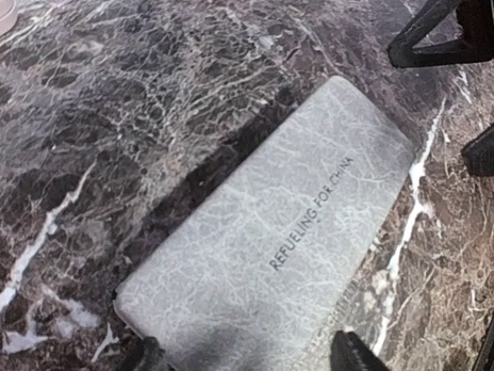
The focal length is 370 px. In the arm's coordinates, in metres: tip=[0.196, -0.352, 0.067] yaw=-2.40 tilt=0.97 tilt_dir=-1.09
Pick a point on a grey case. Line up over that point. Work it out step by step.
Grey case: pixel (235, 294)
Where the gripper would land: (226, 350)
Gap right in the image ≈ 0.003 m
Gap up in the image ≈ 0.020 m
Image right, in the arm's axes = (cos(yaw), sin(yaw)) = (cos(-2.40), sin(-2.40)) = (-0.737, -0.675)
Image up, in the arm's axes = (-sin(yaw), cos(yaw)) = (0.675, -0.737)
Move = gap right × image right + gap up × image up = 0.003 × (-0.737, -0.675) + 0.020 × (0.675, -0.737) = (0.011, -0.017) m
Target = tip + move = (0.196, -0.352) + (0.011, -0.017) = (0.207, -0.369) m
Distance to move = √(0.011² + (-0.017)²) = 0.02025 m
Lined up before moving (within 0.02 m)? 0.02025 ≥ 0.02, so no
